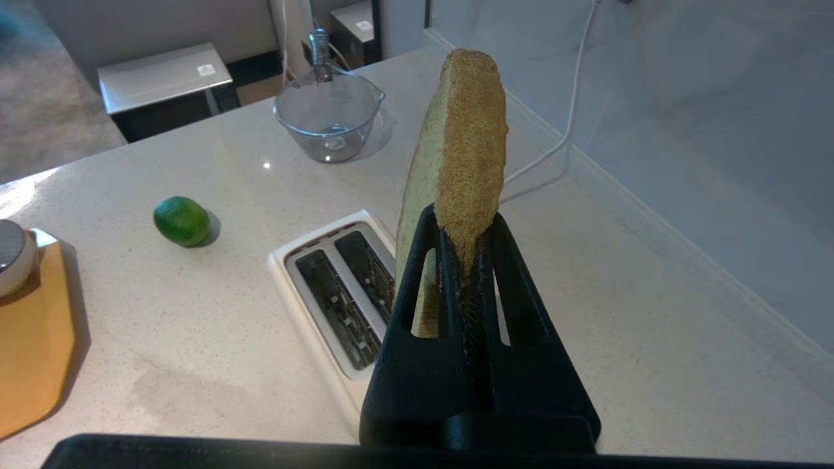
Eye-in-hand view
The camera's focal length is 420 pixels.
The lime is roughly 7.6 centimeters across.
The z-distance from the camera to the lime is 56.5 centimeters.
